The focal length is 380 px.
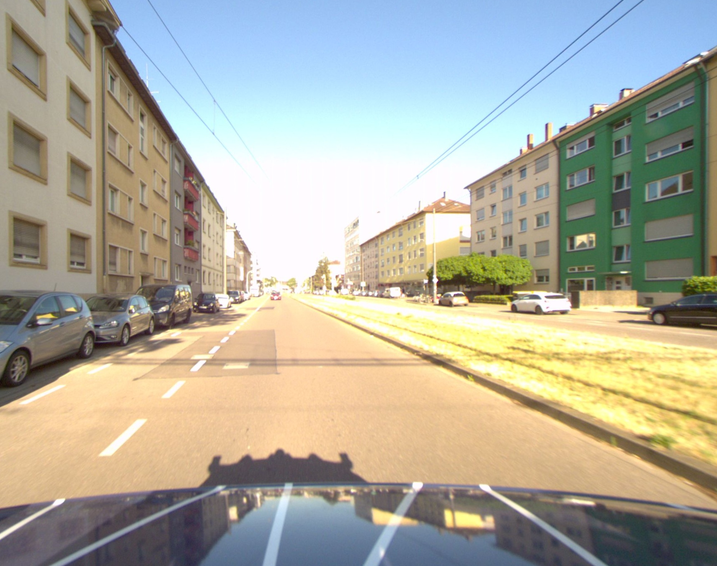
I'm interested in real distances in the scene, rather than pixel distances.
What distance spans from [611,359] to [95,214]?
762 inches

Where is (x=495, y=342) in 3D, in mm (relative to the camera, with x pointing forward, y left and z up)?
(10281, -3235, -1515)

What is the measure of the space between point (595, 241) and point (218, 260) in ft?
143

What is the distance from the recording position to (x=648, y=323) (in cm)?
2062

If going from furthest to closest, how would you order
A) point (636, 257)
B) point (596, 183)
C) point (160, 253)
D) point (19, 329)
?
point (596, 183), point (636, 257), point (160, 253), point (19, 329)

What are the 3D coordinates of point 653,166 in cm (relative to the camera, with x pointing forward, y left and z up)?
(3129, -1992, 810)

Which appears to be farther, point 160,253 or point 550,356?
point 160,253

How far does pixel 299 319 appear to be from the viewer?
19.2m

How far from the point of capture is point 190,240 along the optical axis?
34545 millimetres

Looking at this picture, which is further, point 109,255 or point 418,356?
point 109,255

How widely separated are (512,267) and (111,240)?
35.4m

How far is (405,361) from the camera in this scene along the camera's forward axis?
857 centimetres

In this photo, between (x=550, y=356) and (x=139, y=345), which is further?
(x=139, y=345)

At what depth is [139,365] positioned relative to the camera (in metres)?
7.93

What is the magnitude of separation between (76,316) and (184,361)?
262cm

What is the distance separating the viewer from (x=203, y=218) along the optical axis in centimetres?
4240

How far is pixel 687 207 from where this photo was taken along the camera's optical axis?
29130 mm

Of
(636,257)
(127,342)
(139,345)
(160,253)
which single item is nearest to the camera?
(127,342)

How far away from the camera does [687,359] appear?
8.68 meters

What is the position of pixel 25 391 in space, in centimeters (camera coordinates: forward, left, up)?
(560, 580, -189)

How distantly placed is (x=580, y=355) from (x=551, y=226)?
3545cm

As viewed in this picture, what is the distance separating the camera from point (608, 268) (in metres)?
34.8

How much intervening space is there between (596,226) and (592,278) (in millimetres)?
4330
